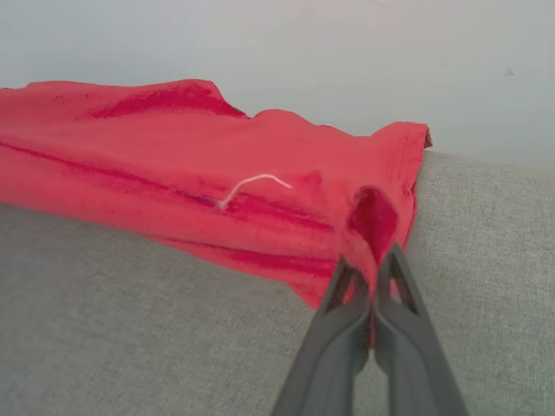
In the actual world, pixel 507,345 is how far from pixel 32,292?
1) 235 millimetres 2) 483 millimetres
1
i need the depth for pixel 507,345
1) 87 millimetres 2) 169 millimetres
2
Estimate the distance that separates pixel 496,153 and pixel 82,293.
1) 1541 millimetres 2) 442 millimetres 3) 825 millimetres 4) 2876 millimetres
2
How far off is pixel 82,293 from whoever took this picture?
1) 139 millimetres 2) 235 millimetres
2
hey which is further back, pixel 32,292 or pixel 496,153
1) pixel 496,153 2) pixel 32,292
1
